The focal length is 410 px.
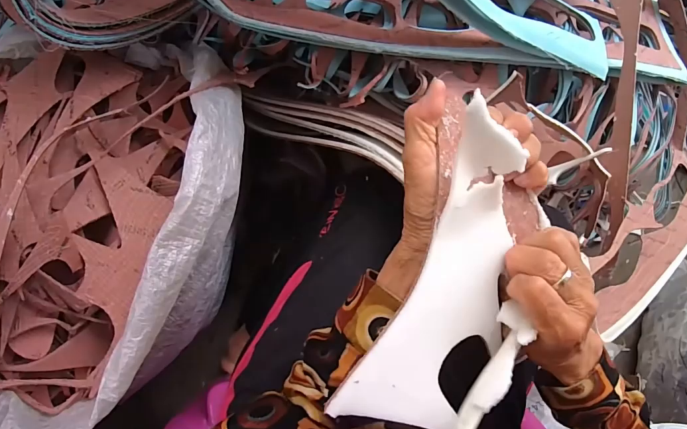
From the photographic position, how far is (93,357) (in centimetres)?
34.8

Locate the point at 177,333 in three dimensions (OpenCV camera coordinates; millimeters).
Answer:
(-186, 123, 408)

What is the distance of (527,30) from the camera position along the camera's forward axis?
414 millimetres

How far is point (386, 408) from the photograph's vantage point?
0.695 feet

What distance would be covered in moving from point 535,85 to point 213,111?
46.8cm

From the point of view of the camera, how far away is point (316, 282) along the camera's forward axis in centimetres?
44.2

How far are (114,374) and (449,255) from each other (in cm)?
28.6

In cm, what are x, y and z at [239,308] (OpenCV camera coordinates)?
(-21.5, 18.3, 79.6)

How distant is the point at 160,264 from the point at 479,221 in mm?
253

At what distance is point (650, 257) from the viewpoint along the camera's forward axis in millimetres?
502

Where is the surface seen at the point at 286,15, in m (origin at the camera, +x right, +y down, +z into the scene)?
(-0.066, -0.203, 0.384)

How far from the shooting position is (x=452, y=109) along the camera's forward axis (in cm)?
45.4

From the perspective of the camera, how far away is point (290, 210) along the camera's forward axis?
77.2 cm

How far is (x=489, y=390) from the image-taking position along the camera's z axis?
21.4cm

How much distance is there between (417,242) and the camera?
0.243 metres

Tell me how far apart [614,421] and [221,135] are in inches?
16.75
